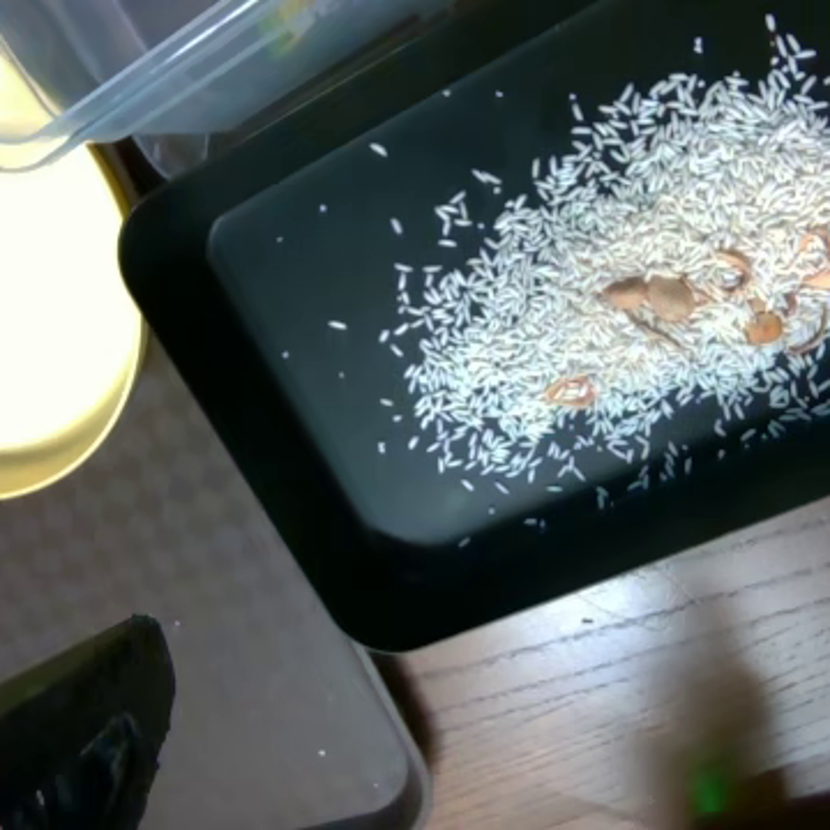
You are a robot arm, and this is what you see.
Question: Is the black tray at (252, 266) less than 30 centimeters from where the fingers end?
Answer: yes

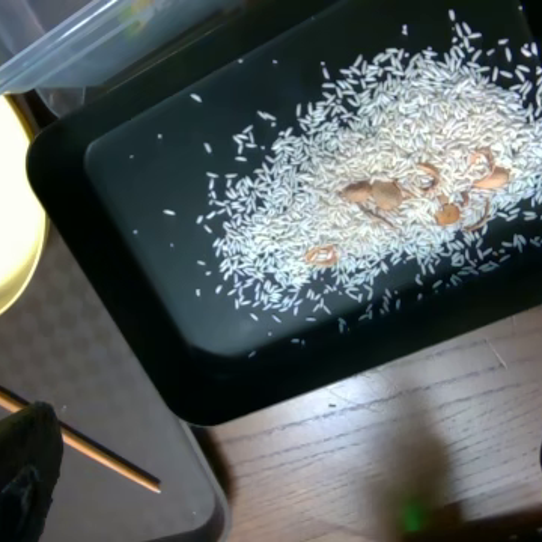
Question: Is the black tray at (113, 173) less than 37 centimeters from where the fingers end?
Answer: yes

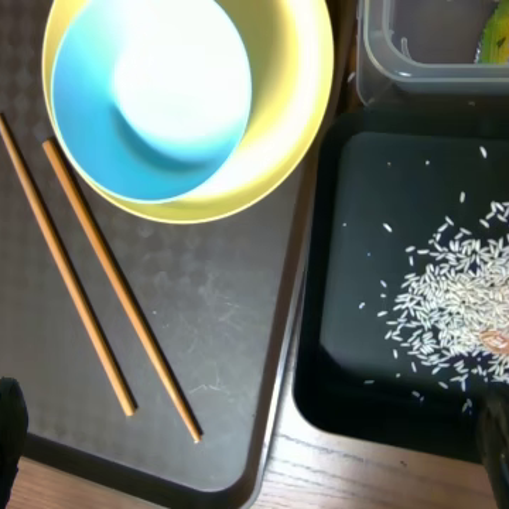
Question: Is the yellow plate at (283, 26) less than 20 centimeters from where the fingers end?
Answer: no

